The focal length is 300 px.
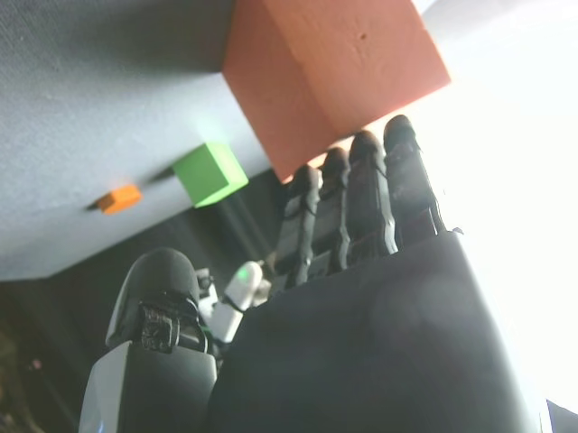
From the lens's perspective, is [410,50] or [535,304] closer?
[410,50]

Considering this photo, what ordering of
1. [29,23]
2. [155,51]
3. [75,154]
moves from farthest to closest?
1. [75,154]
2. [155,51]
3. [29,23]

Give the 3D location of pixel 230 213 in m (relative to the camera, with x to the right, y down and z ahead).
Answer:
(-0.253, -0.055, 0.957)

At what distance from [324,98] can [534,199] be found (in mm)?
651

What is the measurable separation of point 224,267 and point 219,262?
0.025m

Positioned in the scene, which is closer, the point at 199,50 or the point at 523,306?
the point at 199,50

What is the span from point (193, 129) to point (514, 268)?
0.714m

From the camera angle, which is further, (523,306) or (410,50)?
(523,306)

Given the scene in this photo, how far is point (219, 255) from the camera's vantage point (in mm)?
948

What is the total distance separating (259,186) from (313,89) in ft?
2.839

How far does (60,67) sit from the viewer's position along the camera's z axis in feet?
0.498

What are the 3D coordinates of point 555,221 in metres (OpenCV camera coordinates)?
(0.515, -0.019, 0.614)

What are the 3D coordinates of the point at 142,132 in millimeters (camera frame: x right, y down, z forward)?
(-152, -90, 271)

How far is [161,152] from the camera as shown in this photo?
34.6 centimetres

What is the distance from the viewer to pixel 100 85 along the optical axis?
7.21 inches

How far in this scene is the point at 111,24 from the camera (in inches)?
5.71

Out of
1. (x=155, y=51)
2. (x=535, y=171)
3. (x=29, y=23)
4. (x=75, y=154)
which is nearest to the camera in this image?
(x=29, y=23)

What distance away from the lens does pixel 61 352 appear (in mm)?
825

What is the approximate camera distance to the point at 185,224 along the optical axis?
35.85 inches

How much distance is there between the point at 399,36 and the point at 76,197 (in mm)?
363

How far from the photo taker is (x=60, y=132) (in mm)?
205

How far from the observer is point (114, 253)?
32.95 inches
